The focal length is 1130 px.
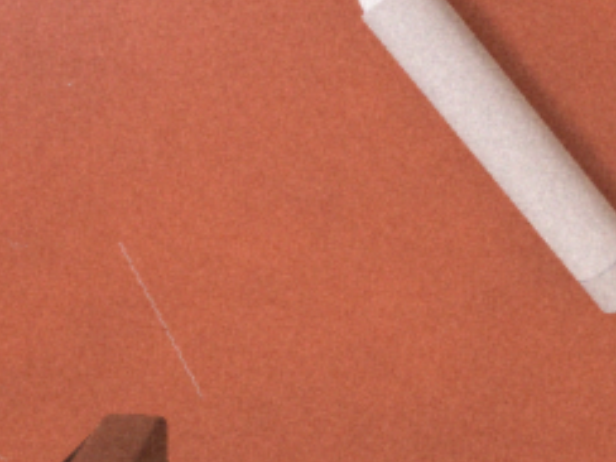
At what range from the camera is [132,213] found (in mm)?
309

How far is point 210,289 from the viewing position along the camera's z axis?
312 millimetres

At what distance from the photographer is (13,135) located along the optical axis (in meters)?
0.307

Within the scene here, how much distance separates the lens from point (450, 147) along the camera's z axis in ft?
0.957

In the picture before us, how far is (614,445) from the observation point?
12.11 inches

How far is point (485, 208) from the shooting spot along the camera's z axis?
29.5 centimetres

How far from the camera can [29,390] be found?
1.075ft

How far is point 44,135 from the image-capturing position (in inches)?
12.06

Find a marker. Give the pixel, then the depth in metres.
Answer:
(493, 119), 0.270 metres
